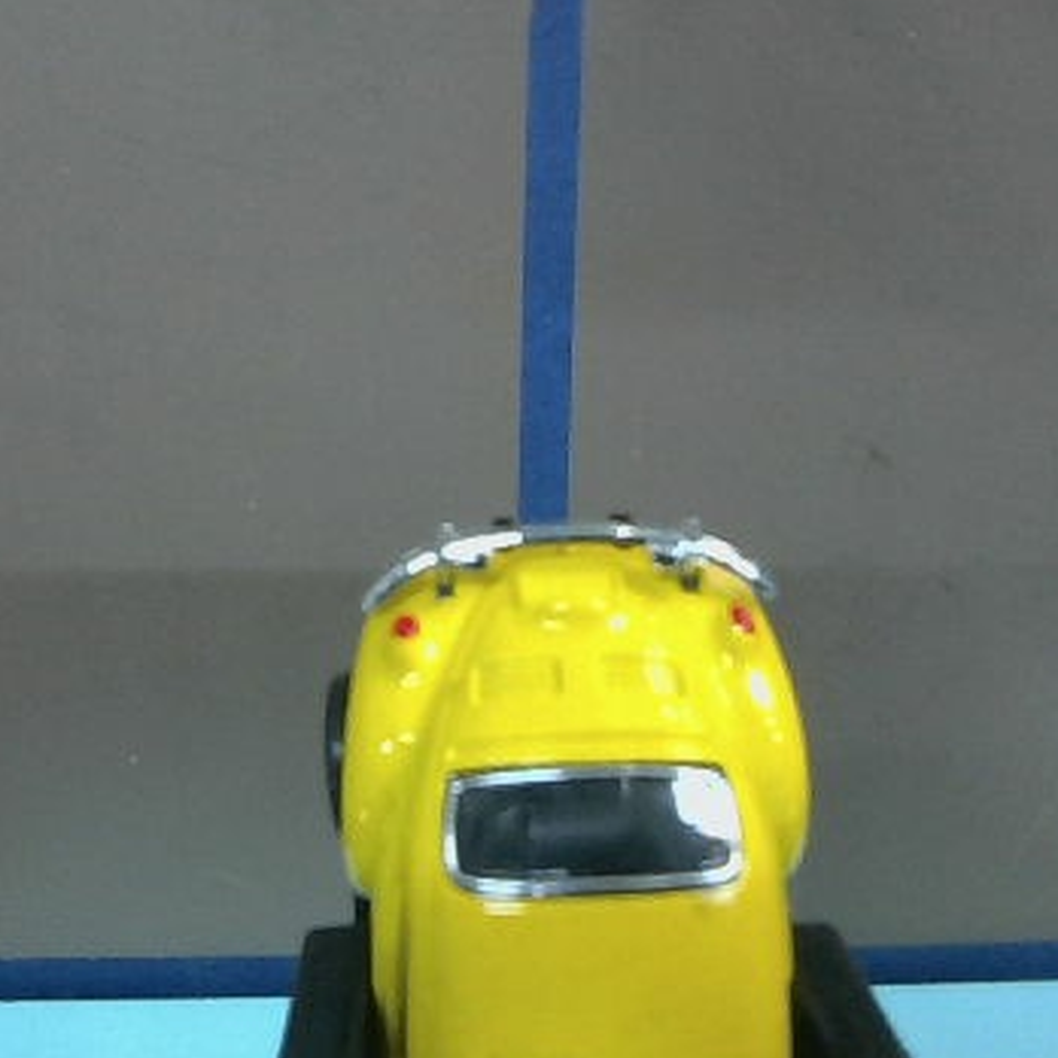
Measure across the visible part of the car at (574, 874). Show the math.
True span ≈ 4.2 cm
Endpoints: (351, 874), (788, 874)
Apparent span = 788 - 351 = 437 px
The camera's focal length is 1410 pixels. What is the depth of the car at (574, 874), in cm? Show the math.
Distance = focal length * true span / apparent span = 1410 * 4.2 / 437 = 13.6 cm
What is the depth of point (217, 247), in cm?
26.8
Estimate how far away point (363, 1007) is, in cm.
13.8
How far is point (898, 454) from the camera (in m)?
0.28
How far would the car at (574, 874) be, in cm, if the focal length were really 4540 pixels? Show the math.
Distance = focal length * true span / apparent span = 4540 * 4.2 / 437 = 43.6 cm
